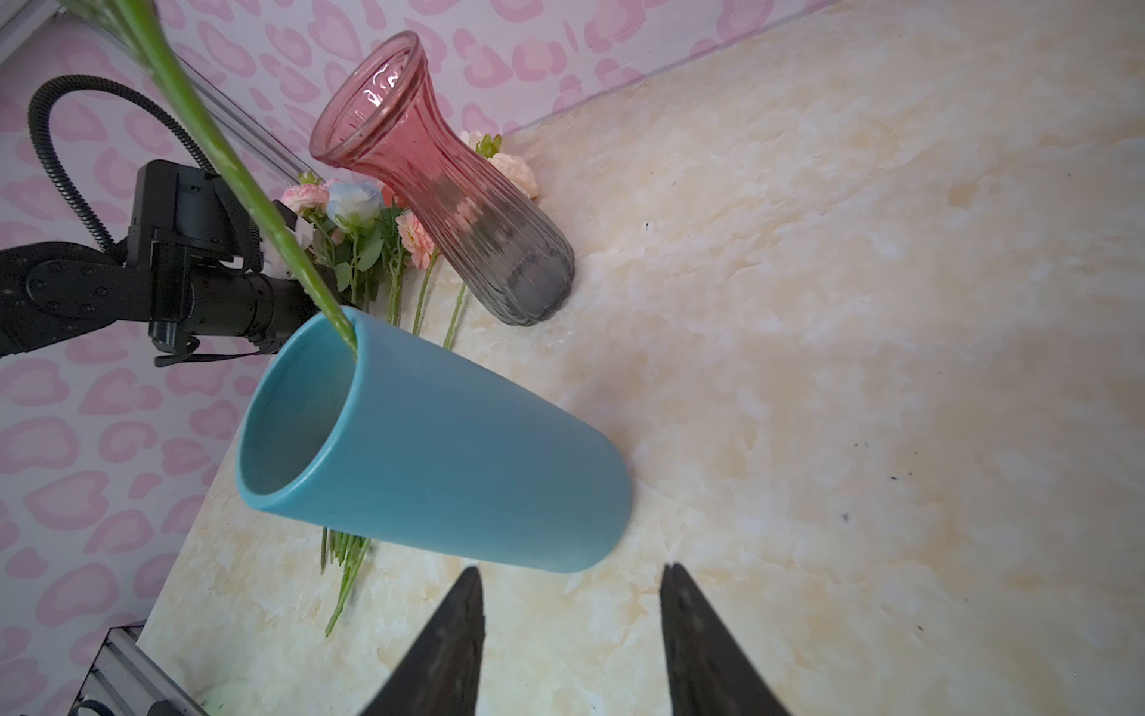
<question>The blue vase — how long is it in inches? Answer in a sentence.</question>
<answer>The longest measurement of the blue vase is around 8.6 inches.</answer>
<question>Say the depth of the thin green stem seen at (173, 76). Answer in inches. Answer in a sentence.</question>
<answer>From where the picture was taken, the thin green stem seen at (173, 76) is about 3.5 inches away.</answer>
<question>Depth to the blue vase, please. Answer in inches. Answer in a sentence.</question>
<answer>The estimated depth of the blue vase from the camera is 5.4 inches.</answer>
